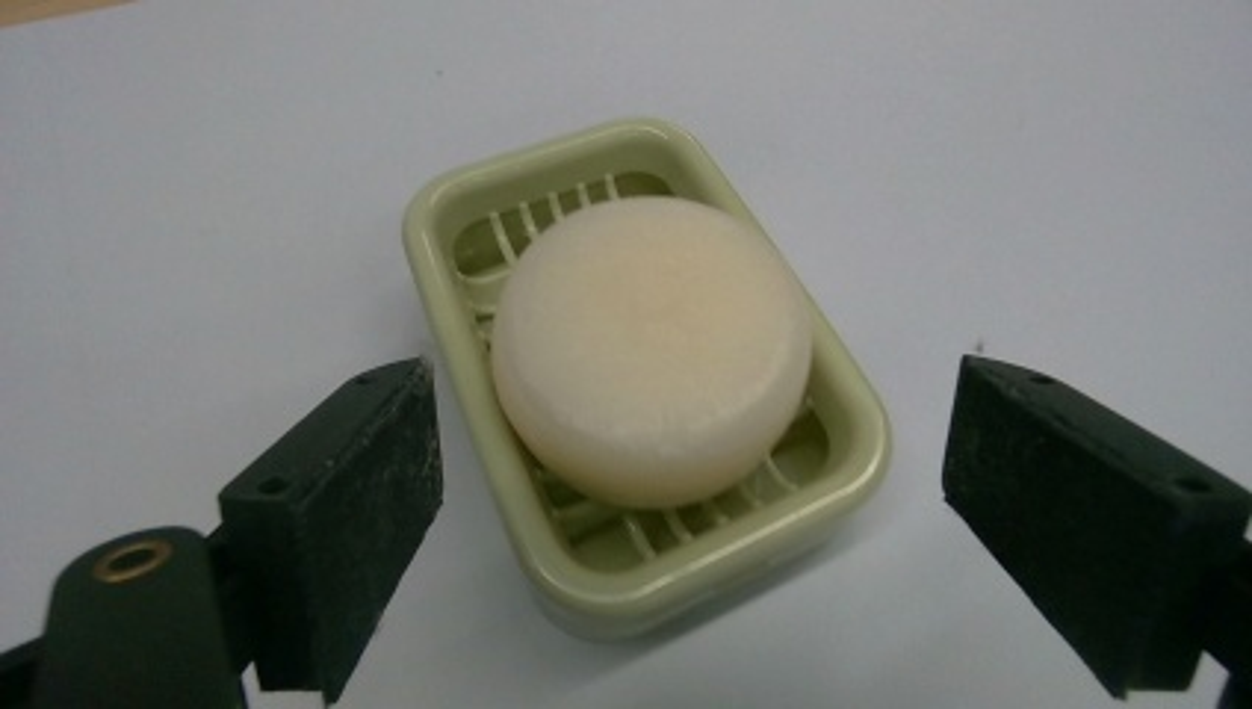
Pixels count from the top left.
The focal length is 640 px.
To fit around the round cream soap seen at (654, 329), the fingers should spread 6.3 cm.
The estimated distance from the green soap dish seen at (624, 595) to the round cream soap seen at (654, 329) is 5.0 cm.
